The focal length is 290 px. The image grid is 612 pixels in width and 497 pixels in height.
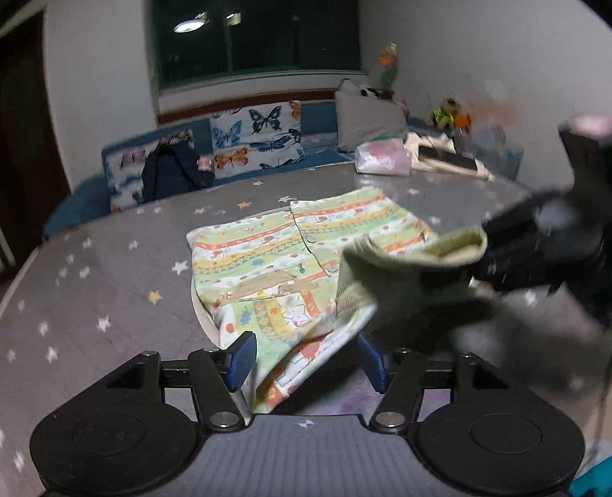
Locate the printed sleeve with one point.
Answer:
[298, 359]

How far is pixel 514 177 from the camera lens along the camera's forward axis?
1.39 m

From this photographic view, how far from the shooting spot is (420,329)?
0.25 metres

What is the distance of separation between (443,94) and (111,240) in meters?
2.31

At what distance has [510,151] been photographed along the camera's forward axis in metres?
1.28

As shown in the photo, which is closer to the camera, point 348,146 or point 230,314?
point 230,314

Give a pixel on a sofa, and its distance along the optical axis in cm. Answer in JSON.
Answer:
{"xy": [319, 119], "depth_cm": 183.2}

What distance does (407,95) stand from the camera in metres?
2.07

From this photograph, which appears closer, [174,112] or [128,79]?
[128,79]

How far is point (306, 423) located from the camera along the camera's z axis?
6.0cm

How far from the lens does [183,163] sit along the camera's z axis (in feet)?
4.15

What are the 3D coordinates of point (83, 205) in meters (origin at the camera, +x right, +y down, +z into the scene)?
(-1.111, -0.316, 1.058)

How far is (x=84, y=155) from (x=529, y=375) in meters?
2.33

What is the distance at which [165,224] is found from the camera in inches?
18.03

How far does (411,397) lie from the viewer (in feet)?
0.23

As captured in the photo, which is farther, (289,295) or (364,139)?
(364,139)

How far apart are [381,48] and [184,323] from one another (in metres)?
2.96

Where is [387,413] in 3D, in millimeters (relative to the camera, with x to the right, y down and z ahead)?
(20, 36, 63)

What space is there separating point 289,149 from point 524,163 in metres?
1.56
